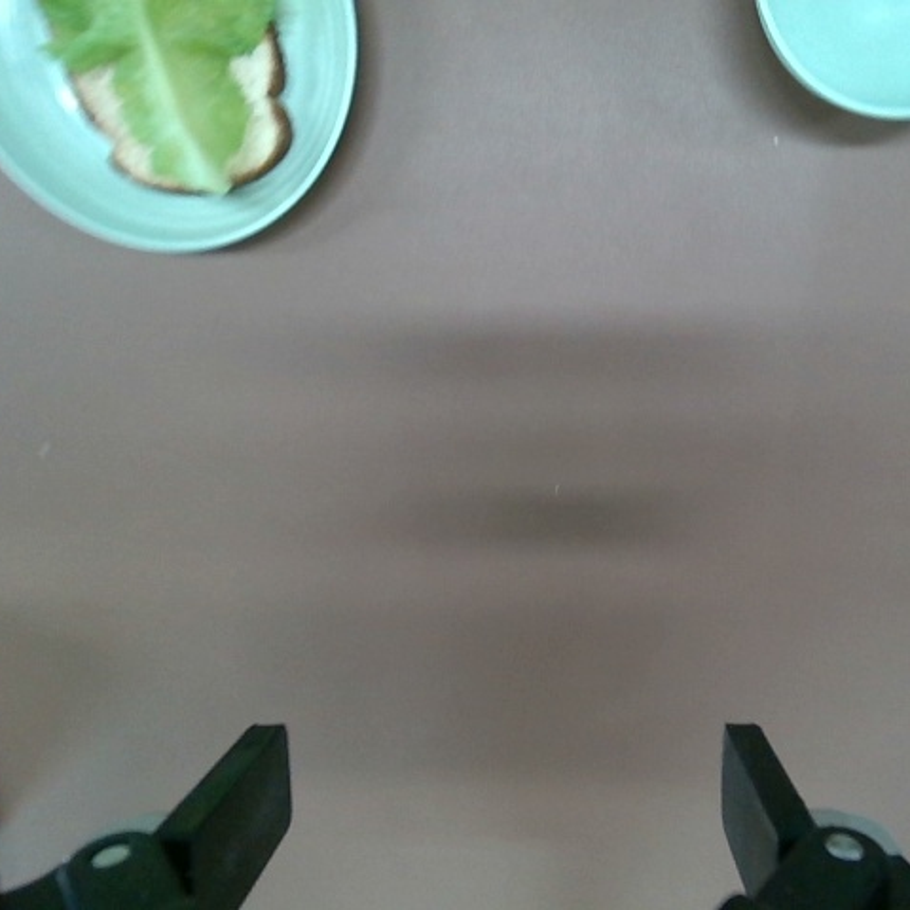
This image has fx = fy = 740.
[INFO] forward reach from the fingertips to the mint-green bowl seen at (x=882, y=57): 19.6 cm.
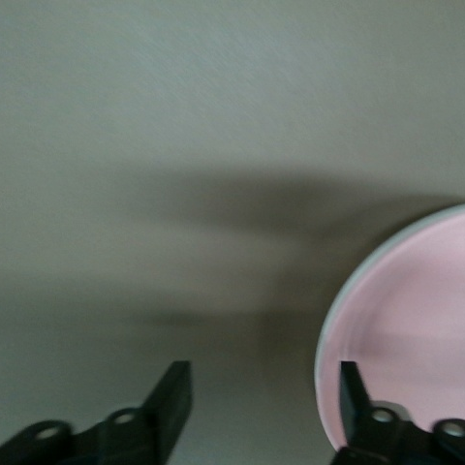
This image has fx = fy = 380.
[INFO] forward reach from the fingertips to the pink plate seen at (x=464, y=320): 7.3 cm.
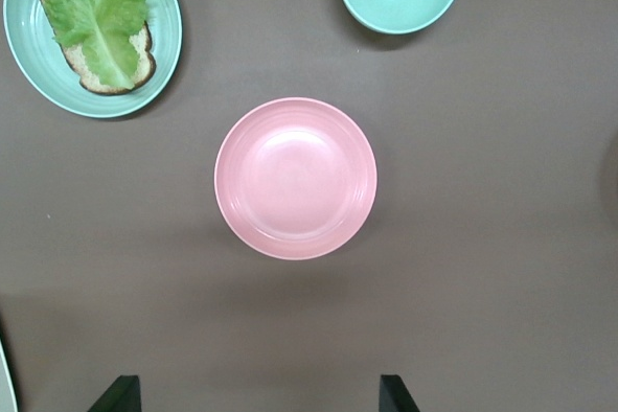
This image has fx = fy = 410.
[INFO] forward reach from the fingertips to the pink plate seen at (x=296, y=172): 36.0 cm.
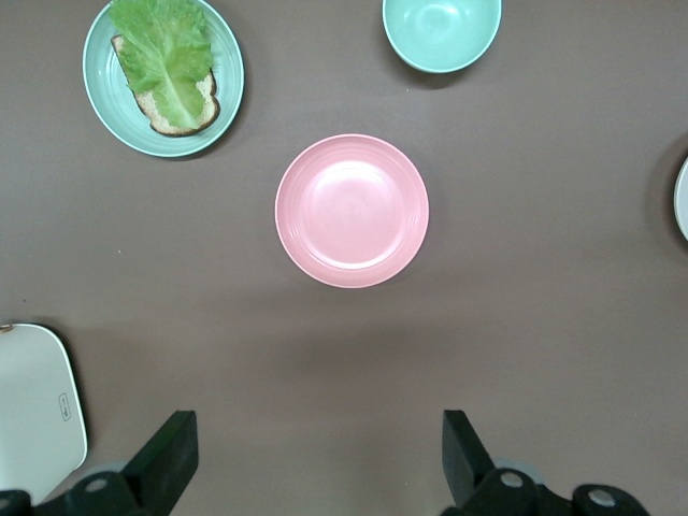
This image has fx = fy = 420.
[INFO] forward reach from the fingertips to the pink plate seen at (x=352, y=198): 40.2 cm.
